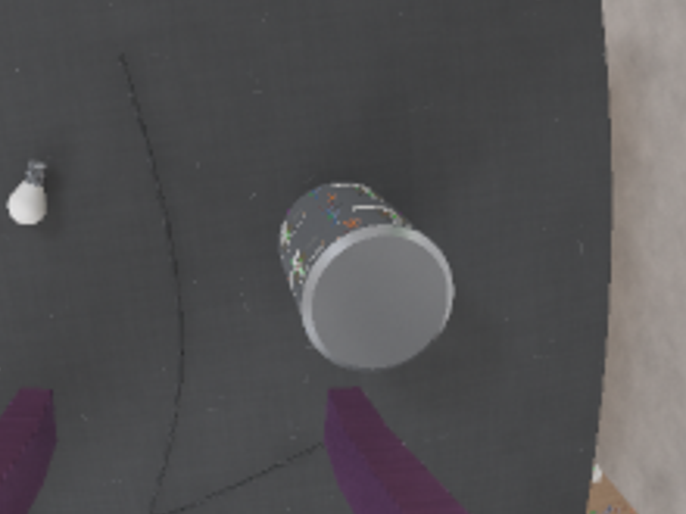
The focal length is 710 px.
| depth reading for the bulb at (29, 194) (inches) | 14.7 |
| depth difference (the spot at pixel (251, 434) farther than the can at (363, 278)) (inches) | 5.4 |
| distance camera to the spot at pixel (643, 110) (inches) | 35.9 |
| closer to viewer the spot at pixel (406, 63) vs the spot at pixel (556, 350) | spot at pixel (406, 63) |
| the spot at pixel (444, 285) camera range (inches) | 13.3 |
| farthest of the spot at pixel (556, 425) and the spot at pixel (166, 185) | spot at pixel (556, 425) |
